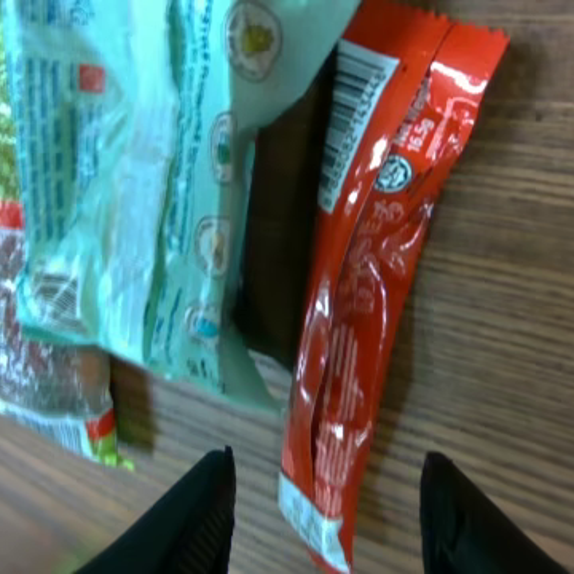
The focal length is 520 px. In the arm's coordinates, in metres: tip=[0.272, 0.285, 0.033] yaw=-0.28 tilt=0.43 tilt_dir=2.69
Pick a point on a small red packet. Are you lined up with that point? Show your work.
Small red packet: at (418, 61)
Spot straight below the gripper: (387, 384)
Error right in the picture ~ 0.004 m
Error up in the picture ~ 0.072 m
Picture right, in the arm's axes = (cos(yaw), sin(yaw)) = (cos(-0.28), sin(-0.28)) = (0.961, -0.276)
Picture up, in the arm's axes = (-sin(yaw), cos(yaw)) = (0.276, 0.961)
Move = error right * picture right + error up * picture up = 0.004 * (0.961, -0.276) + 0.072 * (0.276, 0.961) = (0.024, 0.068) m
Target = tip + move = (0.272, 0.285) + (0.024, 0.068) = (0.296, 0.353) m
Distance to move = sqrt(0.024**2 + 0.068**2) = 0.072 m
Lined up (within 0.02 m)? 0.072 >= 0.02, so no
